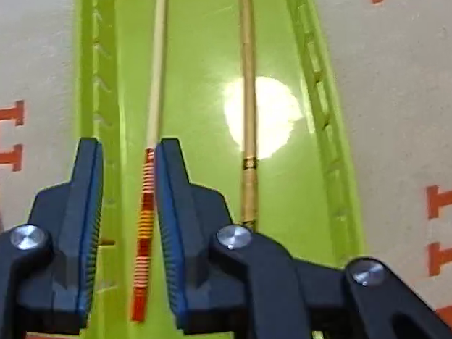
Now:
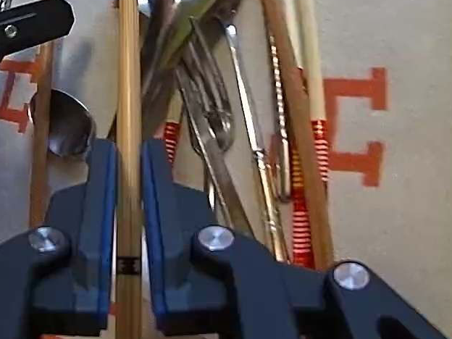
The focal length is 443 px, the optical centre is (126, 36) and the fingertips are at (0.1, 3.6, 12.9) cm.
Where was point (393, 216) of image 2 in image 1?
[31, 187]
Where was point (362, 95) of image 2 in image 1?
[10, 118]
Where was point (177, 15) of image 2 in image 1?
out of view
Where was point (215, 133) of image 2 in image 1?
out of view
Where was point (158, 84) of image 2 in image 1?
out of view
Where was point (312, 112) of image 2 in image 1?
out of view
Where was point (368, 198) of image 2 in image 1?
[15, 178]
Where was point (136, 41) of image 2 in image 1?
out of view
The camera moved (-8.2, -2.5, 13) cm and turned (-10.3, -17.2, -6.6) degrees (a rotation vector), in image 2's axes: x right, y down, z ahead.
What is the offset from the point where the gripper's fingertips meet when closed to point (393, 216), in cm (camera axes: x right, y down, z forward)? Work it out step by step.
In image 1: (31, 187)
Lens distortion: too large to triangulate
Depth ≈ 12.8 cm
Right of the camera ≈ 9.5 cm
Down from the camera ≈ 6.5 cm
Offset = (right, down, depth) - fingertips = (9.5, 6.5, 12.8) - (0.1, 3.6, 12.9) = (9.4, 2.9, -0.1) cm
Between the fingers? no
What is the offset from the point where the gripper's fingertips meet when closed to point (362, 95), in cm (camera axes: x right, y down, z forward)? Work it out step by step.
In image 1: (10, 118)
Lens distortion: too large to triangulate
Depth ≈ 15.1 cm
Right of the camera ≈ 9.0 cm
Down from the camera ≈ 2.3 cm
Offset = (right, down, depth) - fingertips = (9.0, 2.3, 15.1) - (0.1, 3.6, 12.9) = (8.9, -1.3, 2.2) cm
Between the fingers? no
